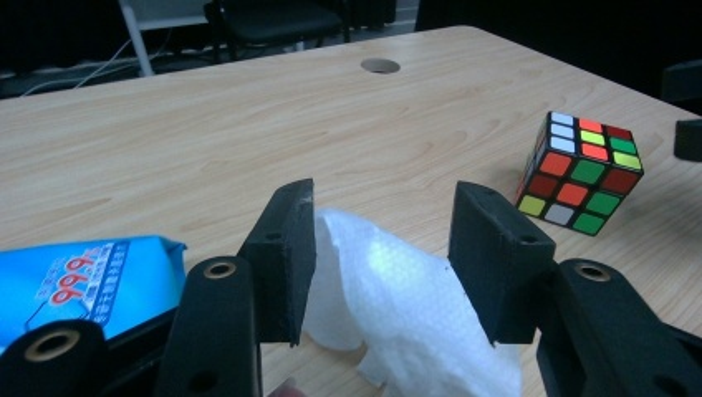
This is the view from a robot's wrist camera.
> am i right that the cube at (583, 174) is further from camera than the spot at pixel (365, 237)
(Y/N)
Y
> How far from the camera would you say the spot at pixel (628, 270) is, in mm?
225 millimetres
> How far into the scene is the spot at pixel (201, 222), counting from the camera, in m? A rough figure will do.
0.24 metres
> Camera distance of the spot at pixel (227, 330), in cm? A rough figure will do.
6 centimetres
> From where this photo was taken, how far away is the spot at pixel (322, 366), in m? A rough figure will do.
0.17 metres
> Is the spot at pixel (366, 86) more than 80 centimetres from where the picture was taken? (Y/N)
N
